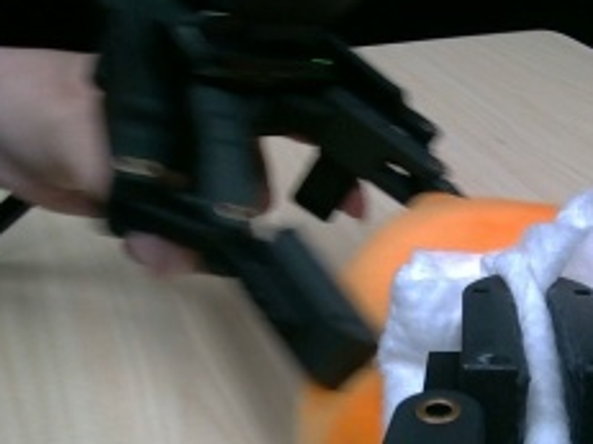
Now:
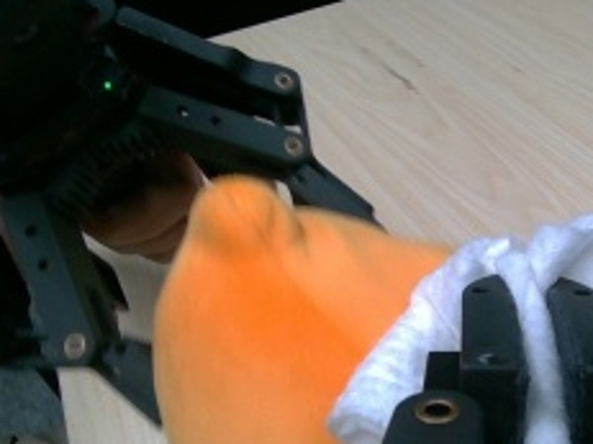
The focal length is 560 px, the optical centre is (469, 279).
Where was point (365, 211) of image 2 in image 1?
moved
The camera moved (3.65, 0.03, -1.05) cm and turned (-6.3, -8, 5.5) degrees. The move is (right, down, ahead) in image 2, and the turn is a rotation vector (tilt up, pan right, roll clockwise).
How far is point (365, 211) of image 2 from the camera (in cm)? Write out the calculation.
Match in image 1: it moved, so can't triangulate
Depth by eye: about 16.8 cm
